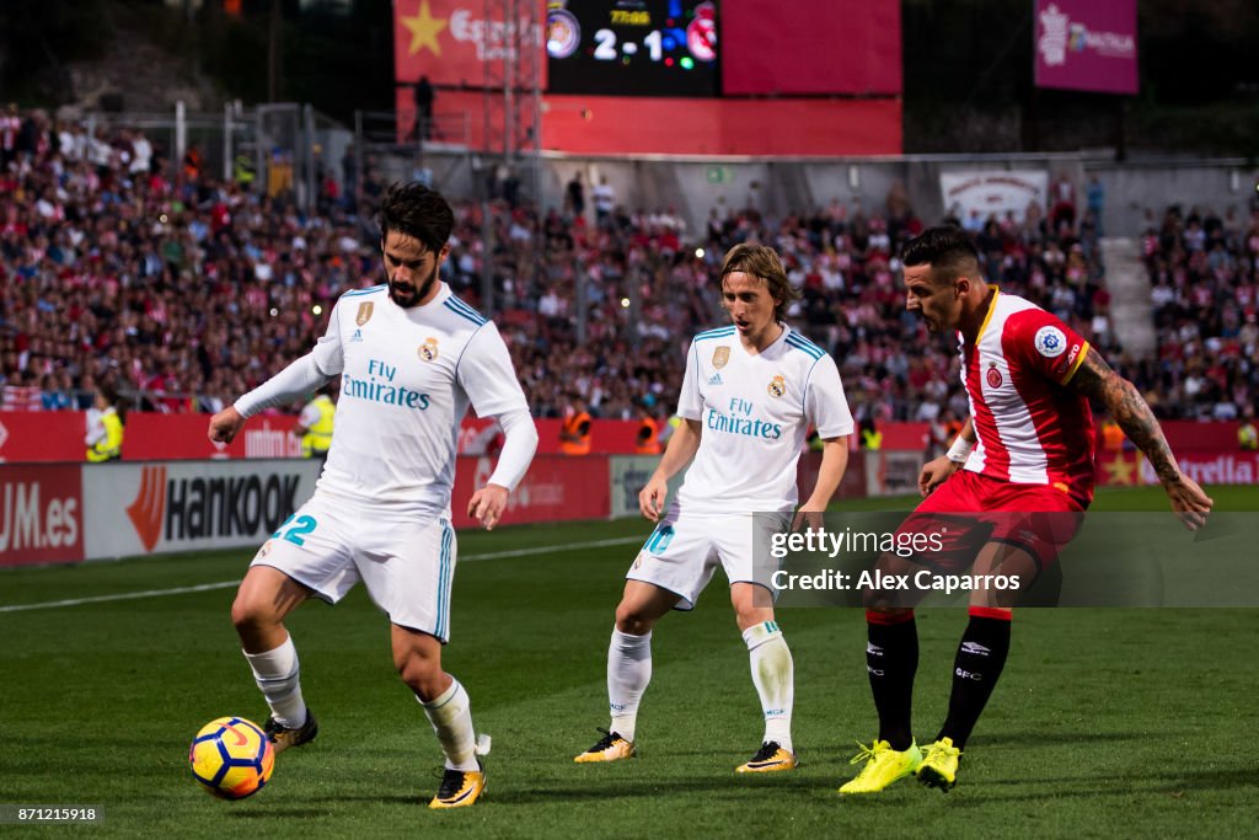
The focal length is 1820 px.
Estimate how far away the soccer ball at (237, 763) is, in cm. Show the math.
Endpoints: (188, 757), (275, 757)
Physical size ≈ 31.4 cm
Apparent size = 275 − 188 = 87 px
Depth = focal length × physical size / apparent size = 1820 × 31.4 / 87 = 656.9 cm
